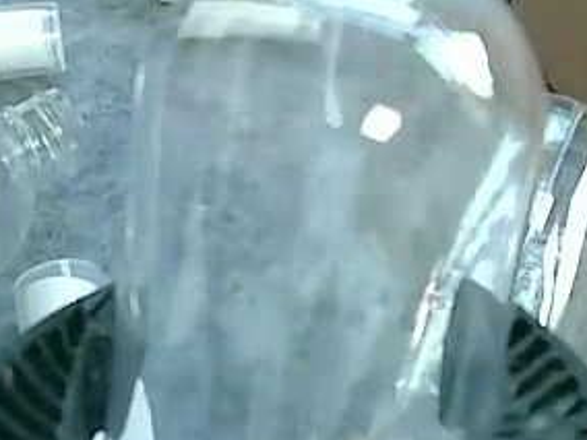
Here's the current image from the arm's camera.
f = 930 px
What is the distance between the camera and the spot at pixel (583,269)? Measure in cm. 17.0 cm.
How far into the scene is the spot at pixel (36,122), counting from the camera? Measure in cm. 21.9 cm.
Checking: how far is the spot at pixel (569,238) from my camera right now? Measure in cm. 17.2 cm.
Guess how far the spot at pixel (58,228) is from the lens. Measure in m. 0.204 m.
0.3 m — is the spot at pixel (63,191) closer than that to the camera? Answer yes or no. Yes.
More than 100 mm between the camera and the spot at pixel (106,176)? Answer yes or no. Yes.
